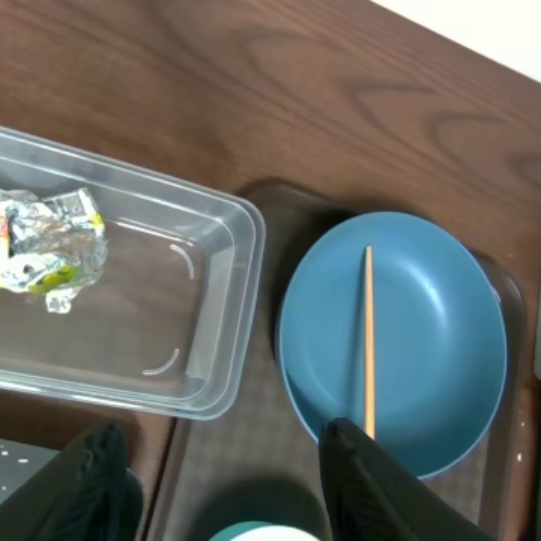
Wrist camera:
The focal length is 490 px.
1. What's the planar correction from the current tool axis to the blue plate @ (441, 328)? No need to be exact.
The in-plane displacement from the gripper axis to the blue plate @ (441, 328) amounts to 194 mm right and 159 mm down.
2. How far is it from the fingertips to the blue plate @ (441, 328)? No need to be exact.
Straight-line range from the fingertips to the blue plate @ (441, 328): 382 mm.
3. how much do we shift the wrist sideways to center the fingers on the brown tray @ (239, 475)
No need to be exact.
The side-to-side move that centers the gripper on the brown tray @ (239, 475) is 16 mm right.
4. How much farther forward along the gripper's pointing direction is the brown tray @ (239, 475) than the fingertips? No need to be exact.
The fingertips would draw level with the brown tray @ (239, 475) after a forward move of 191 mm.
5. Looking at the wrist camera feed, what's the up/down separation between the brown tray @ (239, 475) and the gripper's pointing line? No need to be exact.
According to the wrist camera, the brown tray @ (239, 475) sits relative to the claw's center line at 228 mm down.
